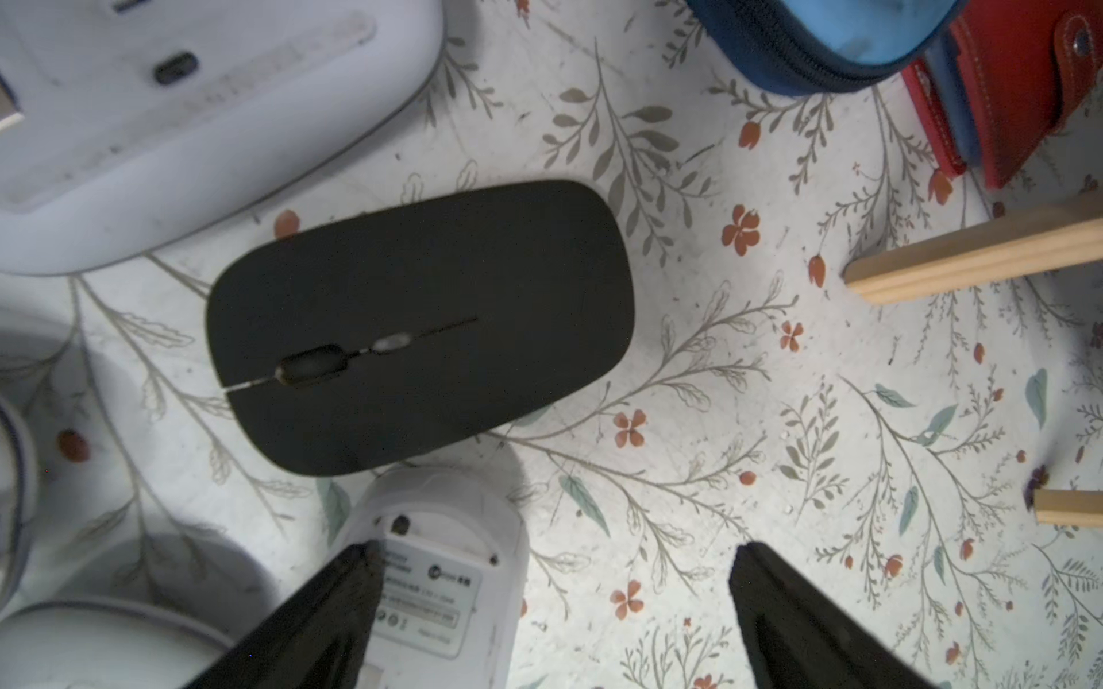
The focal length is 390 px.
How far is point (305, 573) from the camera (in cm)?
11.3
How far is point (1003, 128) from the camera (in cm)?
14.9
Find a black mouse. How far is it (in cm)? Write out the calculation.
Location: (404, 326)
Edges: (224, 386), (627, 259)
Size in the image = sqrt((627 - 224)^2 + (386 - 259)^2) = 423 px
Real size ≈ 10.8 cm
Depth = focal length * real size / size in the image = 390 * 10.8 / 423 = 10.0 cm
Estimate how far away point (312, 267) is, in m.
0.089
